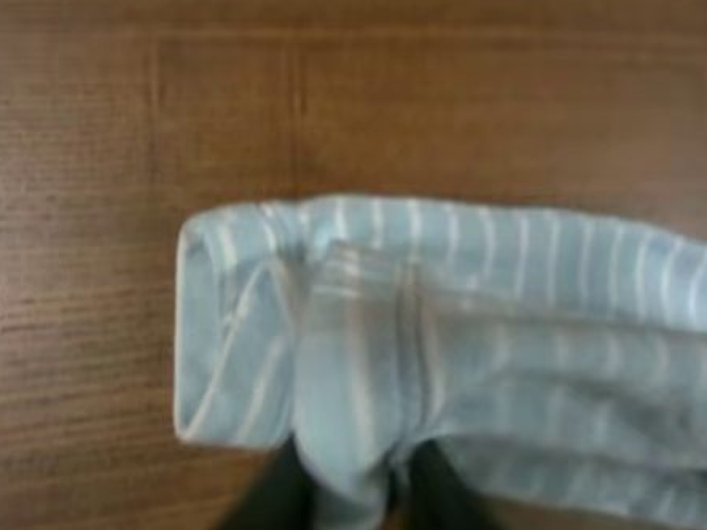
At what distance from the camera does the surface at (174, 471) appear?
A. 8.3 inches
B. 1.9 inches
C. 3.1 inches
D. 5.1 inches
D
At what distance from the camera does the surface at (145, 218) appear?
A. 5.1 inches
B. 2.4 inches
A
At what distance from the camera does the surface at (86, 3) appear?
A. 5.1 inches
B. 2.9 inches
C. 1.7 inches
A
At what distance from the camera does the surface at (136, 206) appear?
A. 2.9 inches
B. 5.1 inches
B
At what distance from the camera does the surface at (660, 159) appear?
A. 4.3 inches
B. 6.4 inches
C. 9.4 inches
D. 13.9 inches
B
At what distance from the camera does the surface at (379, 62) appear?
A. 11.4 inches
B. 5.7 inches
B
